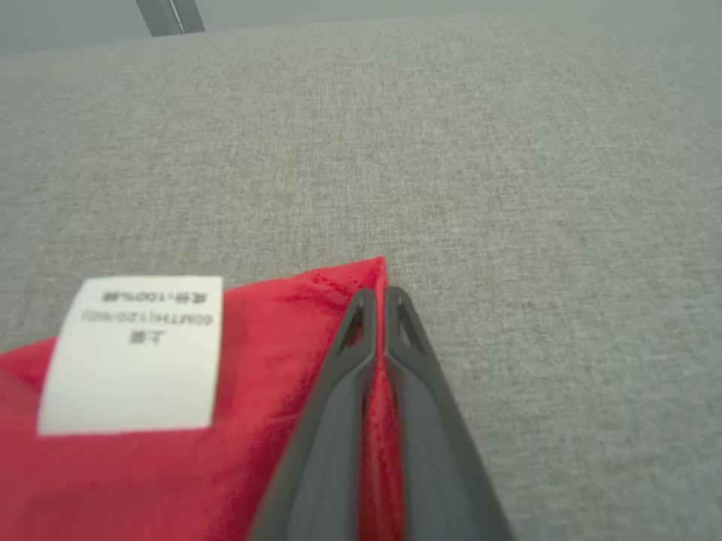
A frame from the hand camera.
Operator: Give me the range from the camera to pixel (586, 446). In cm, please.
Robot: 8.2 cm
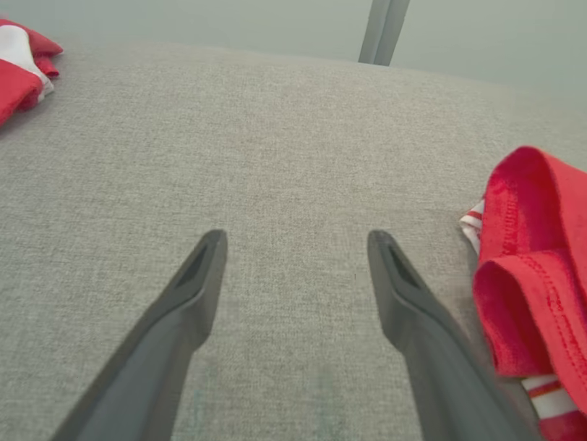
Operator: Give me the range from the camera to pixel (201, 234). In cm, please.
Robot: 17.5 cm
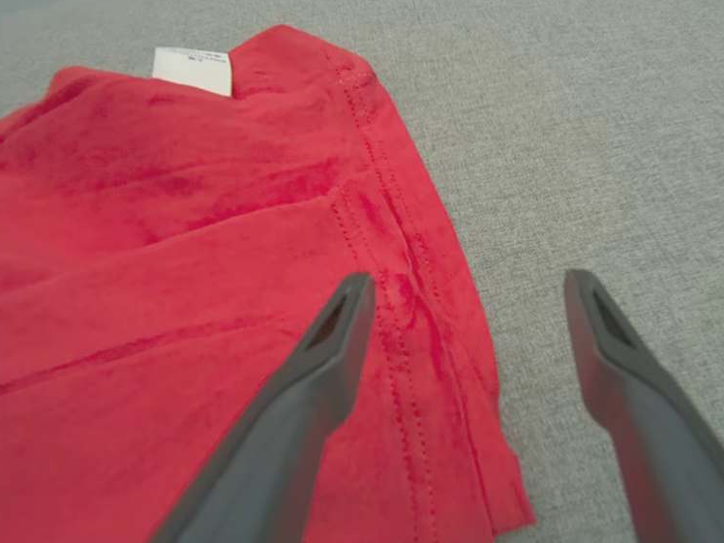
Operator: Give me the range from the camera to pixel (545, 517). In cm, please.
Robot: 11.2 cm
